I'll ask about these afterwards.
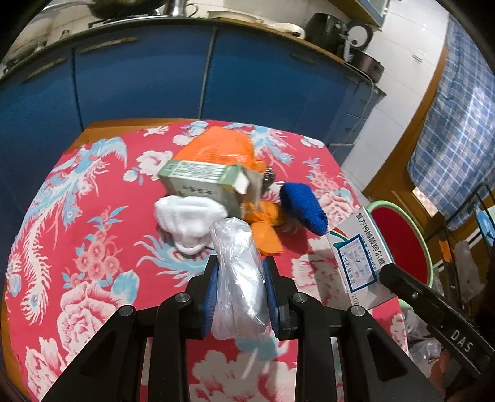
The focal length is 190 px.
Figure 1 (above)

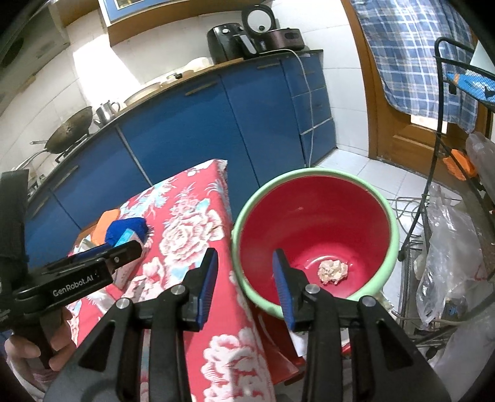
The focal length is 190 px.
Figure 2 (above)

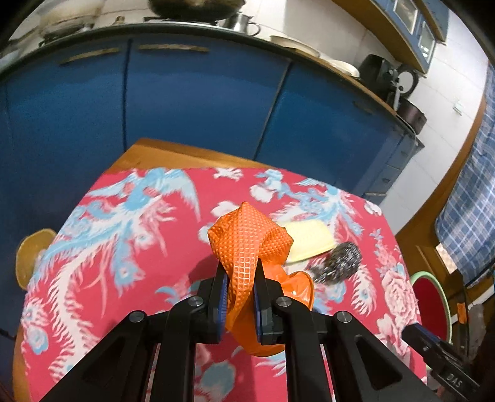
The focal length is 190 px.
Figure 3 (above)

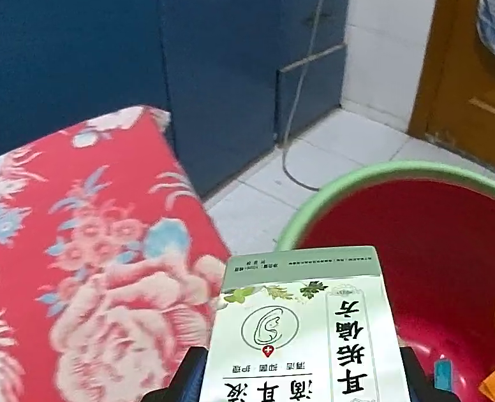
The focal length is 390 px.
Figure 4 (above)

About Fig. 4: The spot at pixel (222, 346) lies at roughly 10.9 centimeters from the camera.
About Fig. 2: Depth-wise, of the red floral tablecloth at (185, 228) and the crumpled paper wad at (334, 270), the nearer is the red floral tablecloth.
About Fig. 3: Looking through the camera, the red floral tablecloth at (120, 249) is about 17.3 centimeters away.
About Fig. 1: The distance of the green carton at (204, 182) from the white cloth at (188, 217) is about 3.2 centimeters.
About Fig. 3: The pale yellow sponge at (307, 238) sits 23.1 centimeters from the camera.
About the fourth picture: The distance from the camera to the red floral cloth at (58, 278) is 21.4 centimeters.
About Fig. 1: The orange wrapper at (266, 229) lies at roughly 20.6 centimeters from the camera.
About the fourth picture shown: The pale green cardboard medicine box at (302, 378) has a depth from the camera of 9.4 centimeters.
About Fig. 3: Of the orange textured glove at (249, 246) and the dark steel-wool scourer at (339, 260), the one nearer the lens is the orange textured glove.
